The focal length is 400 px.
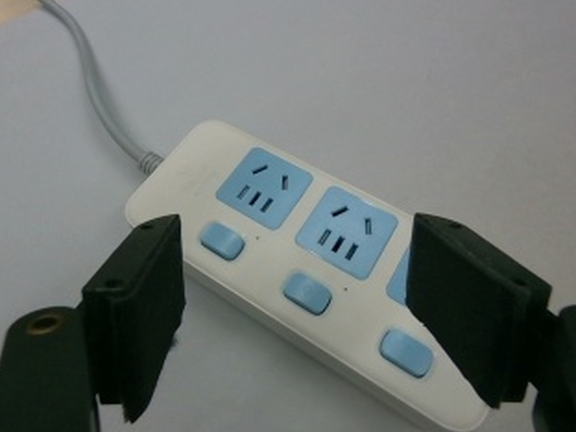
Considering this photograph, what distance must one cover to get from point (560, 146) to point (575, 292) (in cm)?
8.9

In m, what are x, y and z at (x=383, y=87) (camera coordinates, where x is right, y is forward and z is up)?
(0.060, 0.256, 0.081)

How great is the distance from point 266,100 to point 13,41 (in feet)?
0.63

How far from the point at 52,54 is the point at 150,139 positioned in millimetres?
112

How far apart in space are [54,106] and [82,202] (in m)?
0.08

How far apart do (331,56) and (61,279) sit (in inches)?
8.32

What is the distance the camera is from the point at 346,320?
15.6cm

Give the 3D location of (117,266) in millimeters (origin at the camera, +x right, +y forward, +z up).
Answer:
(-33, 75, -10)

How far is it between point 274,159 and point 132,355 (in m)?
0.13

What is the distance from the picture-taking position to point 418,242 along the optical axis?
10.0 cm

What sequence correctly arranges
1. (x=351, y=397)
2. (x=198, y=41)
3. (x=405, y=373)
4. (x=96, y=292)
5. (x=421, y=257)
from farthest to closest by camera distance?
(x=198, y=41)
(x=351, y=397)
(x=405, y=373)
(x=421, y=257)
(x=96, y=292)

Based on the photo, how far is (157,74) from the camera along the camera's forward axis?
258 mm

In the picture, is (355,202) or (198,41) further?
(198,41)

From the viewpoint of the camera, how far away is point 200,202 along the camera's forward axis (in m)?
0.18

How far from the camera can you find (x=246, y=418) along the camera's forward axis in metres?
0.17

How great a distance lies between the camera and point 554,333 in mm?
70

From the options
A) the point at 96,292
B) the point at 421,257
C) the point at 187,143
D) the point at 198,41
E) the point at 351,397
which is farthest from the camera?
the point at 198,41

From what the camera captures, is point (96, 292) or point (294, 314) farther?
point (294, 314)

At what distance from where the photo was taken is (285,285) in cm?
16.2

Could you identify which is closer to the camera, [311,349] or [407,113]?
[311,349]

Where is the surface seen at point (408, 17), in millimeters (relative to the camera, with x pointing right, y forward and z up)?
(87, 294, 144)

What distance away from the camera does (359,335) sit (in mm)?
154

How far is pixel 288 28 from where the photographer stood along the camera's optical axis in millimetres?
281
